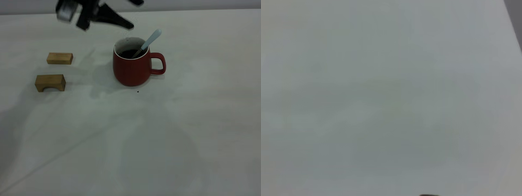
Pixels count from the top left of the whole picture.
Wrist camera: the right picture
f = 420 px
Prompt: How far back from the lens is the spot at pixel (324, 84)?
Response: 56.3 cm

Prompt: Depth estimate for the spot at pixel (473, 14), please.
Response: 64.4 cm

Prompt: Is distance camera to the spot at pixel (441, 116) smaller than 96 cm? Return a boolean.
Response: True

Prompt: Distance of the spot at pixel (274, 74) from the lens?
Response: 56.5 cm

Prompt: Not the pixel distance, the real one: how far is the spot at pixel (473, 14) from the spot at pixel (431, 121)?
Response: 19.6 cm

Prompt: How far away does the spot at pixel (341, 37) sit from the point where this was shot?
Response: 60.6 cm

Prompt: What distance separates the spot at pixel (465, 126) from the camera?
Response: 54.5 cm

